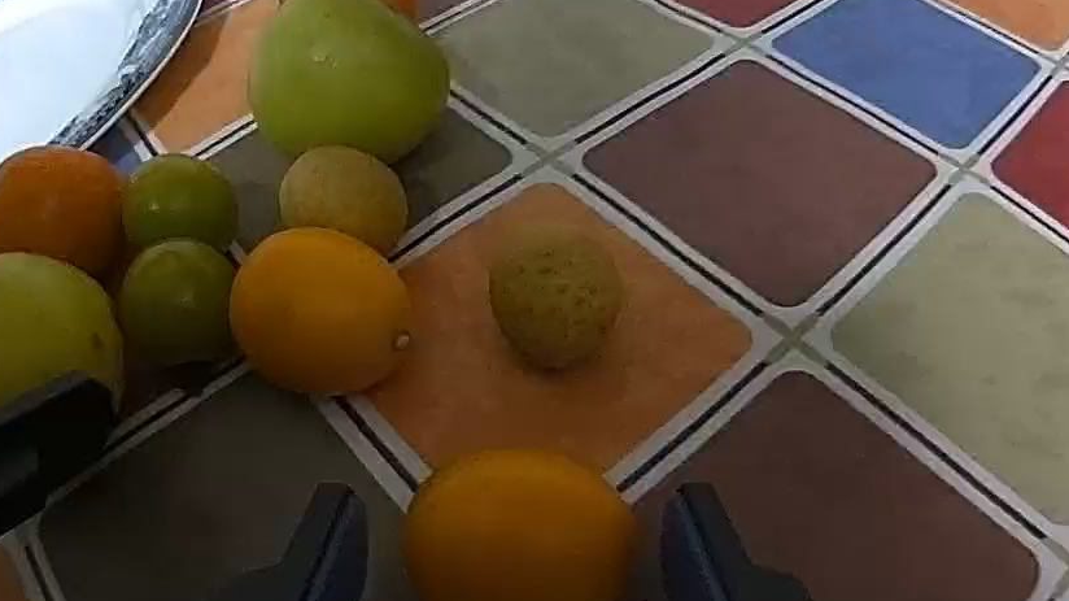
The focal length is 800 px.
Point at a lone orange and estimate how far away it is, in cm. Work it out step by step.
Location: (519, 544)
Opposite edges: (402, 545), (635, 545)
Size in the image = 635 - 402 = 233 px
Physical size ≈ 3.6 cm
Distance = focal length · physical size / size in the image = 800 · 3.6 / 233 = 12.4 cm
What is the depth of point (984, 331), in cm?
15.3
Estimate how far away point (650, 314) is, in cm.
16.6
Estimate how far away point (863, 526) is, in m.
0.131
